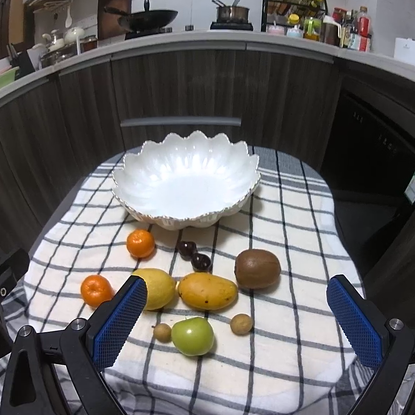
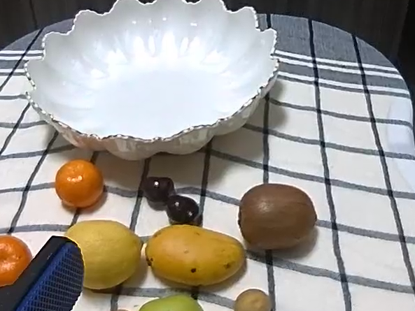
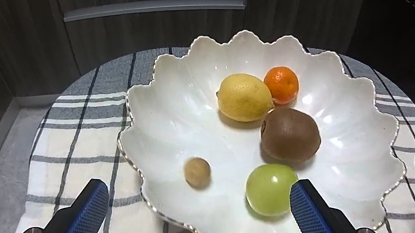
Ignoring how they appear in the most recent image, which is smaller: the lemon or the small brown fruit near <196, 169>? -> The small brown fruit.
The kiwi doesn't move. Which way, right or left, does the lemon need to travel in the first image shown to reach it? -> Right.
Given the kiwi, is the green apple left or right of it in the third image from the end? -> Left.
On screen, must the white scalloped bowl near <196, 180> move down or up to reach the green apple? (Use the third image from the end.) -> Down.
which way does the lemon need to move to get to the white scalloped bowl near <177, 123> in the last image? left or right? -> Left.
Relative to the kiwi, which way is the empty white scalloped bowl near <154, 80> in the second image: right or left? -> Left.
